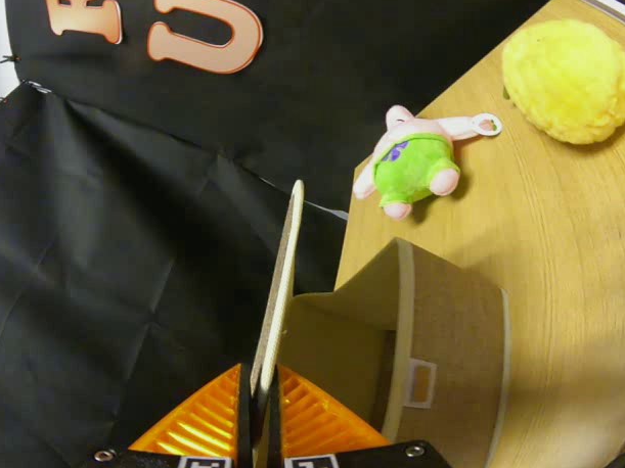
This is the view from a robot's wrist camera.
### Depth ordering question: point [5, 77] in front of point [61, 439] relative to the camera? (yes/no)
no

### Range to the small plush toy near [415, 164], in inches?
About 17.5 in from the camera.

### Report the depth value at the storage box near [450, 348]. Give it in inches.
Depth: 9.2 in.

### Estimate the true distance between the small plush toy near [415, 164] and the storage box near [450, 348]. Give it in inches.
roughly 11.8 in

### How far does the camera sit from point [373, 18], in inches?
21.6 in.

### Let me know the depth of point [138, 271]. Give it in inches.
Roughly 32.2 in from the viewpoint.

